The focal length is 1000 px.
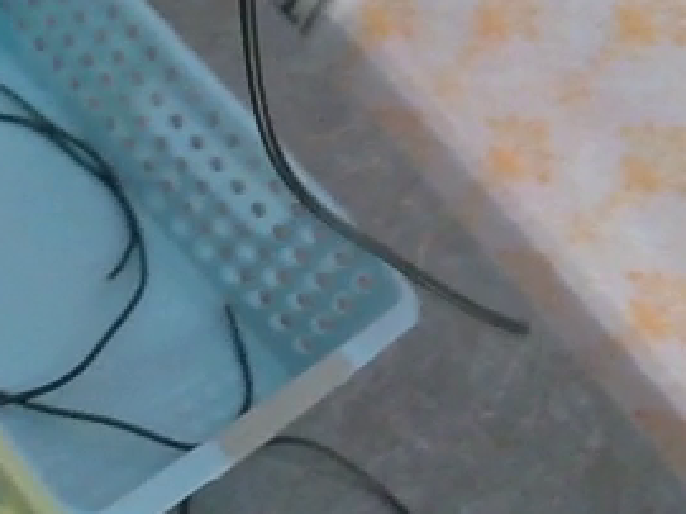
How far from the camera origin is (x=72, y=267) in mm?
446

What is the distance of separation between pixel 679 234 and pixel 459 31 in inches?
7.91

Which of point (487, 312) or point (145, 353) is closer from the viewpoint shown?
point (145, 353)

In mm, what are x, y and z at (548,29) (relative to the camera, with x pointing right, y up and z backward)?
(131, 147, -672)

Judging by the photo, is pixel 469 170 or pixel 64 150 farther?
pixel 469 170

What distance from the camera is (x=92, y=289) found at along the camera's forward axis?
1.458 feet

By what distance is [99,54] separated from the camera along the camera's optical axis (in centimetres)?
48.5

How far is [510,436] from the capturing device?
548 millimetres

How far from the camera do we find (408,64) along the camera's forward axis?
738mm

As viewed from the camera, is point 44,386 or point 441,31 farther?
point 441,31

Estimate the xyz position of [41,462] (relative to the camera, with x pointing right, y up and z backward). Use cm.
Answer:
(-11.6, -7.9, -37.2)

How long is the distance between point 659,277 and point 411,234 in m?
0.167

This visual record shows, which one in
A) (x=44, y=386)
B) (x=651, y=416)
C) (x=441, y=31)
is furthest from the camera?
(x=441, y=31)

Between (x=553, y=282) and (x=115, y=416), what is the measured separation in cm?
37.8

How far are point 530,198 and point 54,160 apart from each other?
34.8 centimetres

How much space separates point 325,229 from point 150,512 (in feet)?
0.610

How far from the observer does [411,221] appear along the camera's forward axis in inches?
24.88

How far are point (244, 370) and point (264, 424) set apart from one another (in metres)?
0.124

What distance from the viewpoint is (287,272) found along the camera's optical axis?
1.523ft

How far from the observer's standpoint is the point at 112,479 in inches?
15.21

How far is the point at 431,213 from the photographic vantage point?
0.650m

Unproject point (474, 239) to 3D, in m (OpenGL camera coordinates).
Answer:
(0.083, 0.011, -0.657)

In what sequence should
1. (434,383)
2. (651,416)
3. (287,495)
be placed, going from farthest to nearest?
(651,416) > (434,383) > (287,495)
